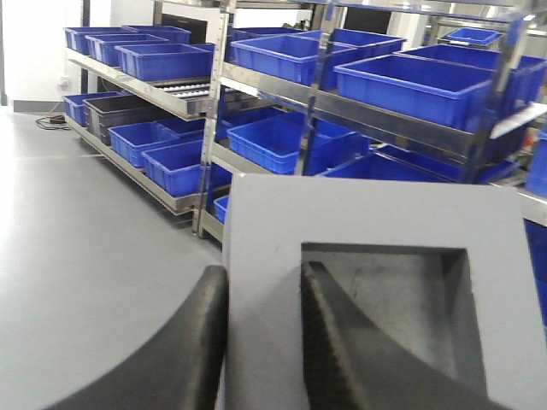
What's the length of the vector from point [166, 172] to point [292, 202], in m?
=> Just about 2.20 m.
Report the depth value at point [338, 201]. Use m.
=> Roughly 0.13 m.
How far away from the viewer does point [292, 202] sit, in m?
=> 0.12 m.
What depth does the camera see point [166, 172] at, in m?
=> Approximately 2.26 m.
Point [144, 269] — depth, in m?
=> Roughly 2.00 m.
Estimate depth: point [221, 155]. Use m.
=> Looks like 2.12 m.
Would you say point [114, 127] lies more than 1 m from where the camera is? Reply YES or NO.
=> YES
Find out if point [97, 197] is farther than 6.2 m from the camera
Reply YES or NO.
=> NO
